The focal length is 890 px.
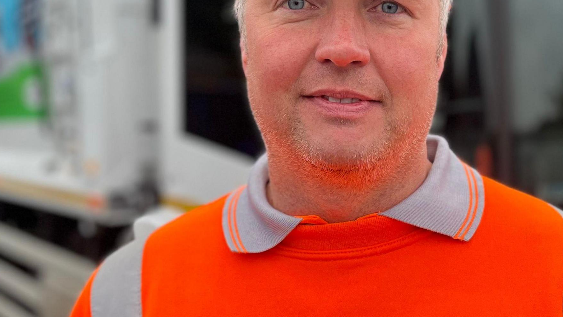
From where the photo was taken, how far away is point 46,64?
15.0ft

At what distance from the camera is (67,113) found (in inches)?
171

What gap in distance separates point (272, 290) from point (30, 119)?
4119 mm

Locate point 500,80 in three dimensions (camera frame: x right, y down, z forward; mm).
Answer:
(533, -189, 2126)

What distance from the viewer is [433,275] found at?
1.10m

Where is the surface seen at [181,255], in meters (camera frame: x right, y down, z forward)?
(-0.13, 0.13, 1.22)

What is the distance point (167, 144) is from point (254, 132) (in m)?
0.83

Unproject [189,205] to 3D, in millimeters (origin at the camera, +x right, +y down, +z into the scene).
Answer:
(-330, 167, 3240)

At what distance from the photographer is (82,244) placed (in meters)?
4.37

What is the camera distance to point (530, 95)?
218cm

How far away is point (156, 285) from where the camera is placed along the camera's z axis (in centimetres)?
121

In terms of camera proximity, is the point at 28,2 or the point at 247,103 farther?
the point at 28,2

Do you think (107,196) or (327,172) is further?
(107,196)

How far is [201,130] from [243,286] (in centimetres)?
203

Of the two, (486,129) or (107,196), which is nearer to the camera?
(486,129)

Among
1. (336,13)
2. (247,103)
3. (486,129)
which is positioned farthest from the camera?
(247,103)

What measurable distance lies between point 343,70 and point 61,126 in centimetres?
357

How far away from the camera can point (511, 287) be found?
109 cm

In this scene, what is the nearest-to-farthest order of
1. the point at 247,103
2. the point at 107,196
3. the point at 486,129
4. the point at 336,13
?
the point at 336,13
the point at 486,129
the point at 247,103
the point at 107,196

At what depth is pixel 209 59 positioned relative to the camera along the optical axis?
3.09 m

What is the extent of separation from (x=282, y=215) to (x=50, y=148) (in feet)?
12.1

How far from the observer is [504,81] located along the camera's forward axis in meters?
2.13

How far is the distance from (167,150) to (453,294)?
248cm
